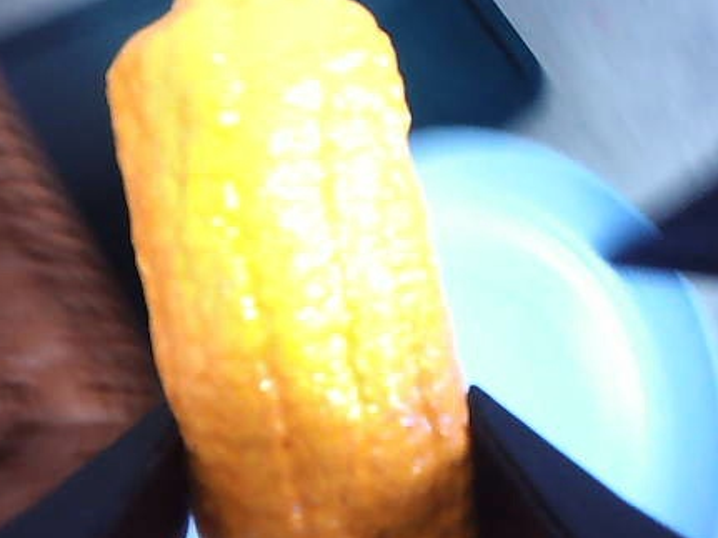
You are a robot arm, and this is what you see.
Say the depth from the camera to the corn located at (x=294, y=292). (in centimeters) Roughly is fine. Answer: 9cm
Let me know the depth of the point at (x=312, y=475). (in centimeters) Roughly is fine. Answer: 9cm
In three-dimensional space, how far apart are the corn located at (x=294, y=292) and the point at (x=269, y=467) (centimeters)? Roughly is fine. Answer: 2cm
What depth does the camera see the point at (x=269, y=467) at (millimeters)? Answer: 92mm
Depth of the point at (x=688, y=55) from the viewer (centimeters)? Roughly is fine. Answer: 48cm
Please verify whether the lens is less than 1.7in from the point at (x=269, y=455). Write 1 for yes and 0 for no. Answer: 0
